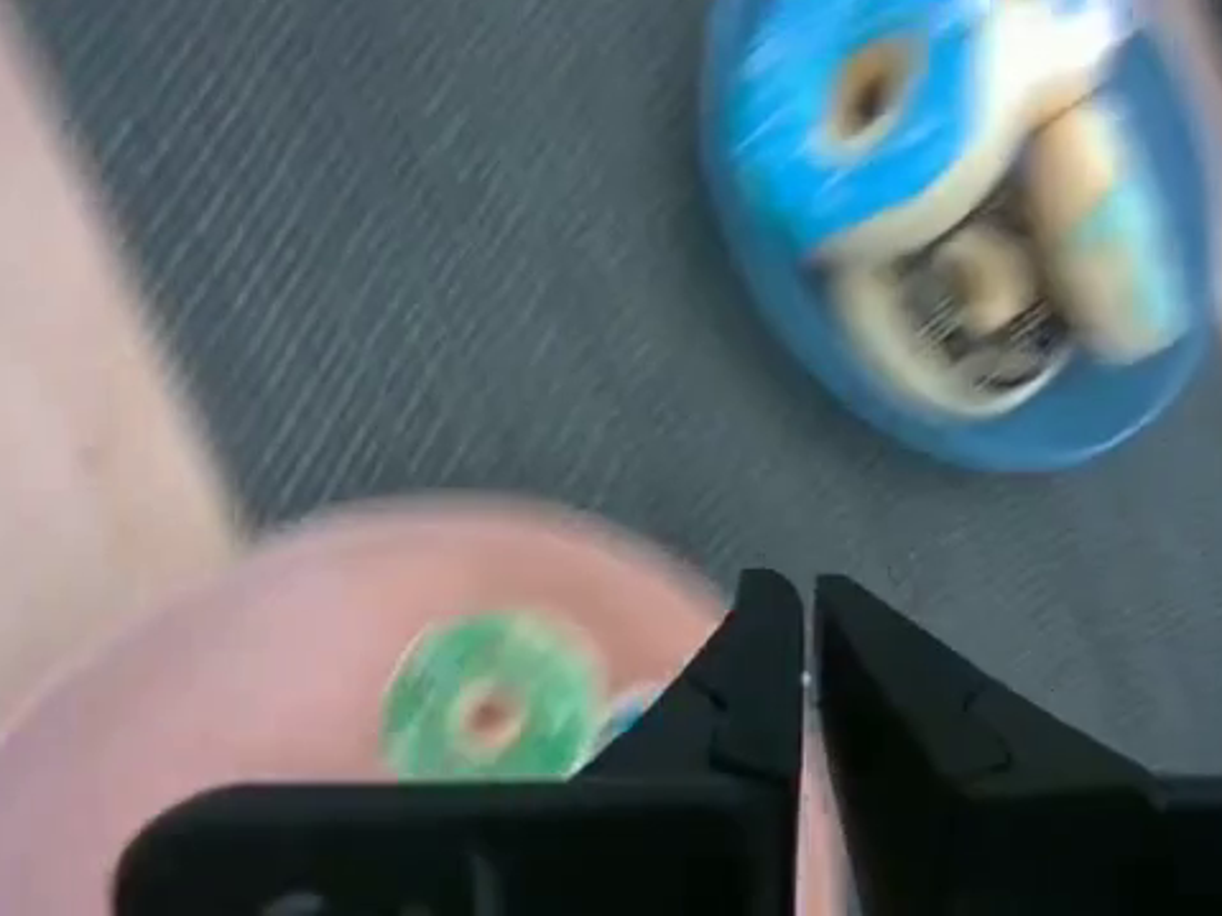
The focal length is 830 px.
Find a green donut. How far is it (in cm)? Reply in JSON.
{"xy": [496, 702], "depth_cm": 19.3}
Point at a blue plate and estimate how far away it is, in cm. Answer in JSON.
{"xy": [1100, 401], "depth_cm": 27.8}
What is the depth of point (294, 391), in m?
0.203
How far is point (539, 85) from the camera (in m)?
0.238
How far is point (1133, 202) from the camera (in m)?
0.246
